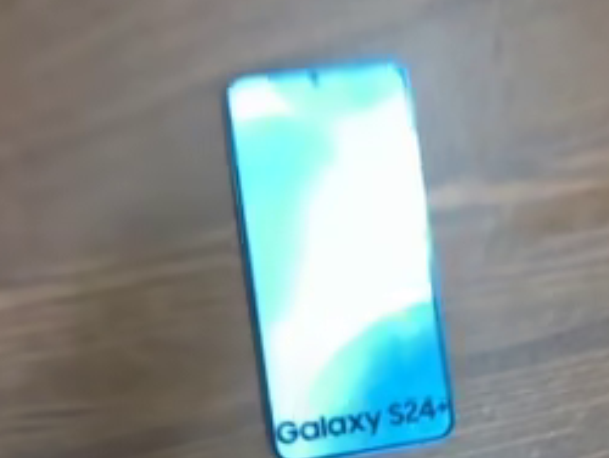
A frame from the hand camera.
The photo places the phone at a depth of 32.9 cm.
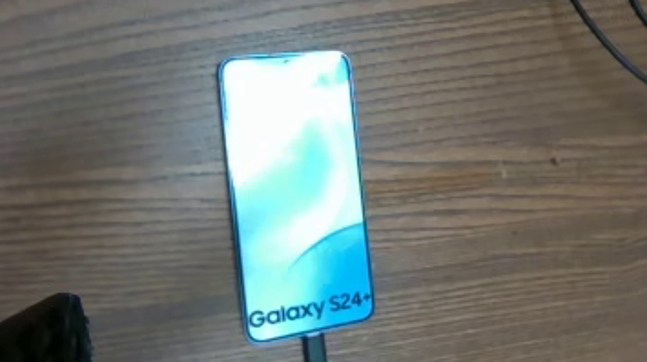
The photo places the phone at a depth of 33.7 cm.
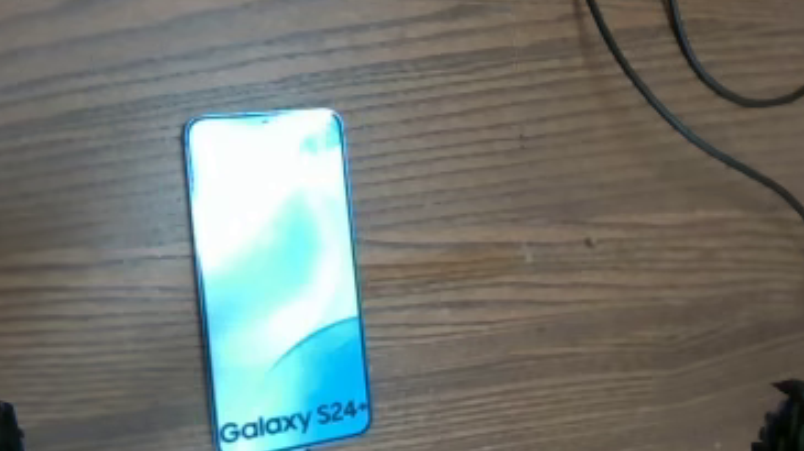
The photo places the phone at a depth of 33.8 cm.
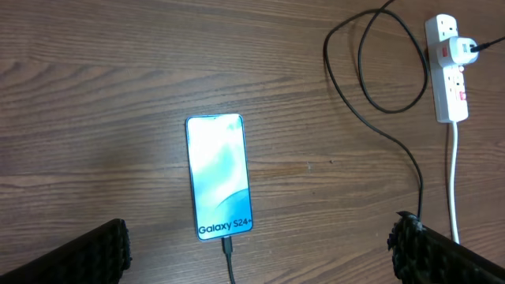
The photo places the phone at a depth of 33.7 cm.
